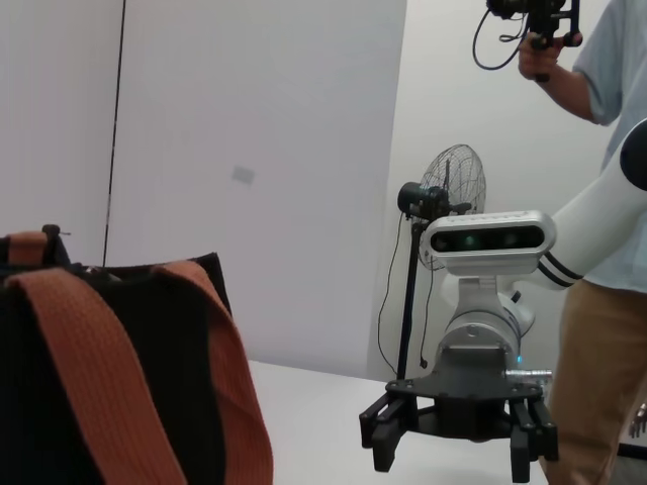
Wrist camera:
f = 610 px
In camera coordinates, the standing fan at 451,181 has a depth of 2.104 metres.
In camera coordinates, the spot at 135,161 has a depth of 0.852 metres.
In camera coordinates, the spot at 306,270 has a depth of 0.836 metres.
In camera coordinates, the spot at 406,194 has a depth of 2.108 metres.
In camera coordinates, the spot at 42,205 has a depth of 0.718 metres.
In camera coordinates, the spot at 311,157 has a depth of 0.823 metres.
